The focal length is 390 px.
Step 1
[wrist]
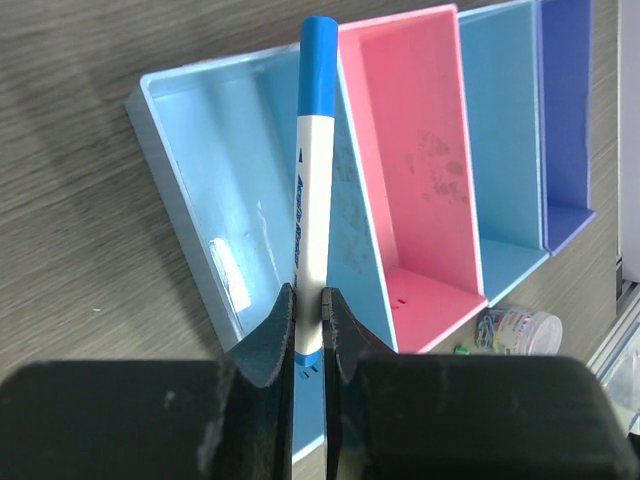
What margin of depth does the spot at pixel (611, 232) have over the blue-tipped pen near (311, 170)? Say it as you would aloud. forty-two centimetres
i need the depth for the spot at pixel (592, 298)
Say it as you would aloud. fifty-five centimetres
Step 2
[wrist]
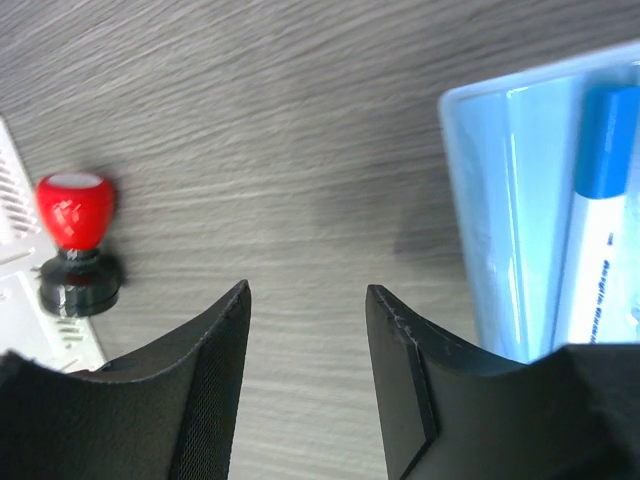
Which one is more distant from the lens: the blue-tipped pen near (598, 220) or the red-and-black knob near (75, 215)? the red-and-black knob
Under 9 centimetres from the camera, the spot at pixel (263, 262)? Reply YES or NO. NO
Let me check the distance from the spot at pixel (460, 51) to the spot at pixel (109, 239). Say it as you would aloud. twenty-one centimetres
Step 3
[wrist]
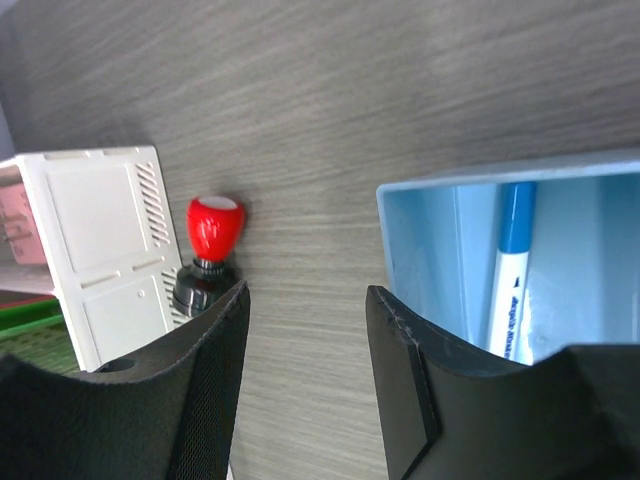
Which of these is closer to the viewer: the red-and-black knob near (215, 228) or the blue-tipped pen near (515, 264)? the blue-tipped pen
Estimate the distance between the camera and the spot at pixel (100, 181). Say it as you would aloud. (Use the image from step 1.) eighteen centimetres
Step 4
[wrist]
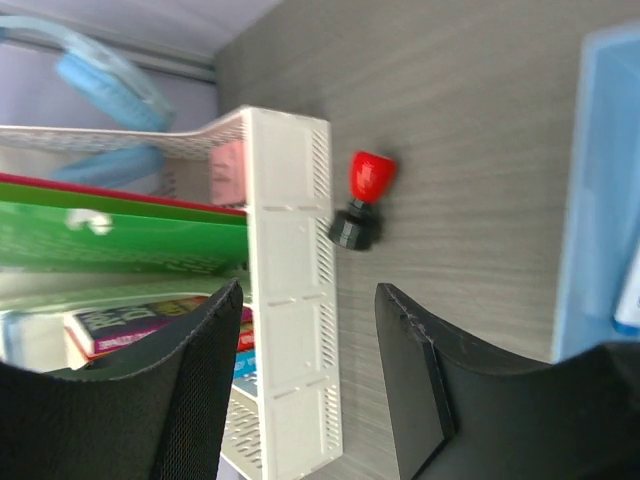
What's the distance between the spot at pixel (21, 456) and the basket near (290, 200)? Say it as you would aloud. thirty-one centimetres
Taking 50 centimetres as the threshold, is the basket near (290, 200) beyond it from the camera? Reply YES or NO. NO
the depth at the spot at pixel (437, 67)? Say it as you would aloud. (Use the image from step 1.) twenty centimetres
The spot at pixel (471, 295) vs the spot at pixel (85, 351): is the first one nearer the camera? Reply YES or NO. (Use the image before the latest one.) YES
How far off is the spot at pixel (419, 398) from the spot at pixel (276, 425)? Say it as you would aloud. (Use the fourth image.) twenty-eight centimetres
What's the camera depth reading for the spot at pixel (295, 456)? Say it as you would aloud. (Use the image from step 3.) thirty centimetres
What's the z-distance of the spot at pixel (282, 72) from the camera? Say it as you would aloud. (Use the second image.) sixteen centimetres
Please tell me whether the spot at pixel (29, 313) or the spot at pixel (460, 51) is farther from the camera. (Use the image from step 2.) the spot at pixel (29, 313)
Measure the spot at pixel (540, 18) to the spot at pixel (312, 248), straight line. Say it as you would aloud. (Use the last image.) twenty-three centimetres
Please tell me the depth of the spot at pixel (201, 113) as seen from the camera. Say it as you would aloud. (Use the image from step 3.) twenty-six centimetres
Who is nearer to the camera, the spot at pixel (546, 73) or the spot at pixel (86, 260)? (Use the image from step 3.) the spot at pixel (546, 73)
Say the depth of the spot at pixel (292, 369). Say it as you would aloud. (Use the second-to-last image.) twenty-seven centimetres
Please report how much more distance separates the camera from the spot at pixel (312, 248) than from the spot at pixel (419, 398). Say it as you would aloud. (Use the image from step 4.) twenty-seven centimetres
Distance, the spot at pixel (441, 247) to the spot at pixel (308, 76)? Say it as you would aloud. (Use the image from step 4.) twenty-two centimetres
